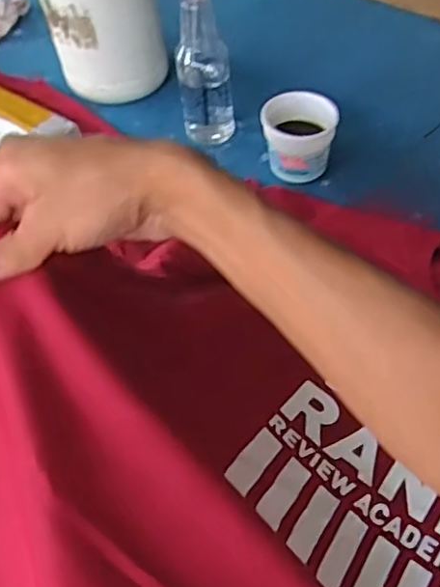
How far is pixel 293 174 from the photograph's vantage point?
0.830 metres

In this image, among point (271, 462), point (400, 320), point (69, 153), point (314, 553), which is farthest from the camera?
point (271, 462)

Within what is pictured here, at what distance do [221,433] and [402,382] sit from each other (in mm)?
233

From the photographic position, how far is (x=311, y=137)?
0.803 m

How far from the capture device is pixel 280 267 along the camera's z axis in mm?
305

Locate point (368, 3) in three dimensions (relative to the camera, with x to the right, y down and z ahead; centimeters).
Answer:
(25.4, -47.1, 109.3)

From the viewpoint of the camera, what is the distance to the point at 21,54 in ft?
3.544

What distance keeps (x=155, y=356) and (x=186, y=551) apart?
0.167 m

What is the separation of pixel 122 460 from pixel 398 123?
71.4 cm

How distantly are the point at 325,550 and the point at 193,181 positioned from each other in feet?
1.035

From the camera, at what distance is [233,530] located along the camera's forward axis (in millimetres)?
367

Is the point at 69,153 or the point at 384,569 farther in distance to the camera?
the point at 384,569

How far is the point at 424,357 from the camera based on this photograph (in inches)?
10.74

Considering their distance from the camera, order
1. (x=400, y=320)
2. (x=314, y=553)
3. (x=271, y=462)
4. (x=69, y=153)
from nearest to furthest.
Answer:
(x=400, y=320)
(x=69, y=153)
(x=314, y=553)
(x=271, y=462)

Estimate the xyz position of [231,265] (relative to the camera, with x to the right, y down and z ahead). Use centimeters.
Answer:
(0.7, -1.2, 32.6)

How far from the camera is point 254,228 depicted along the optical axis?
0.308 meters

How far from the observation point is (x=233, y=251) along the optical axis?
320 millimetres

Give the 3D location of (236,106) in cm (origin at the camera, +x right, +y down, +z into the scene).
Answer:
(3.0, -25.8, 93.7)

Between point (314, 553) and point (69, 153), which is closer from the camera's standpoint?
point (69, 153)

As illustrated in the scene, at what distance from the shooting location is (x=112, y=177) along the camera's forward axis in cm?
32.0

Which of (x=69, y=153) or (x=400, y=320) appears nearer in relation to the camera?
(x=400, y=320)

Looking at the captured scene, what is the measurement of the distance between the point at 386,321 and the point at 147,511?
18.5cm

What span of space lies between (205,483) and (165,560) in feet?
0.172
